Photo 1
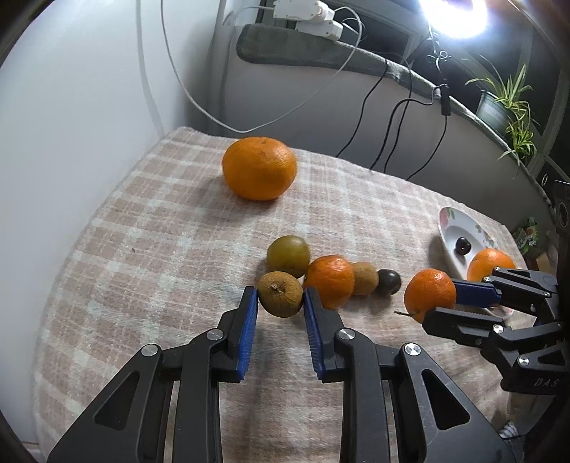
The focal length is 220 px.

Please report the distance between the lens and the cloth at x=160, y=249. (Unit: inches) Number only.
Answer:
6.2
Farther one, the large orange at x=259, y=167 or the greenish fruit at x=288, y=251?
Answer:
large orange
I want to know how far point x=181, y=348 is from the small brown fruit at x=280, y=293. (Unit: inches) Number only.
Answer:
2.3
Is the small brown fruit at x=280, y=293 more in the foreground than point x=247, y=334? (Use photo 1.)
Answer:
no
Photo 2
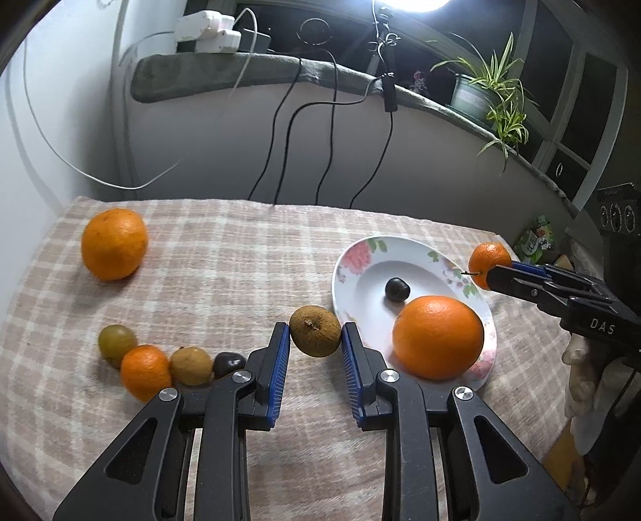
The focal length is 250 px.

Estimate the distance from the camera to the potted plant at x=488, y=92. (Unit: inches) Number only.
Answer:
13.6
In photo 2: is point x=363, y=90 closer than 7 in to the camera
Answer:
no
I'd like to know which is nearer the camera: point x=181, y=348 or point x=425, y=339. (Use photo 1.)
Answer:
point x=181, y=348
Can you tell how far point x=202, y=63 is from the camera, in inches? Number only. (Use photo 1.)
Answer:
11.5
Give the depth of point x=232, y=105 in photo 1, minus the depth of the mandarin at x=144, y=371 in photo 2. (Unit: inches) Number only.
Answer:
11.2
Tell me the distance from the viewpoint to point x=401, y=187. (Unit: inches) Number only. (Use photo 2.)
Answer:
19.0
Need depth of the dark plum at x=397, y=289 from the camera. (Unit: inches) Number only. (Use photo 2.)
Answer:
8.7
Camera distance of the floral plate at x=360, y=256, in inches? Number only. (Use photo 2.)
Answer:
9.2
